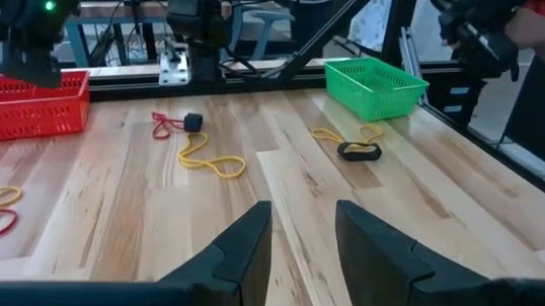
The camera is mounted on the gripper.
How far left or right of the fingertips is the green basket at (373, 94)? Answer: Right: 13 cm.
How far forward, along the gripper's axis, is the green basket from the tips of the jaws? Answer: Around 39 cm.
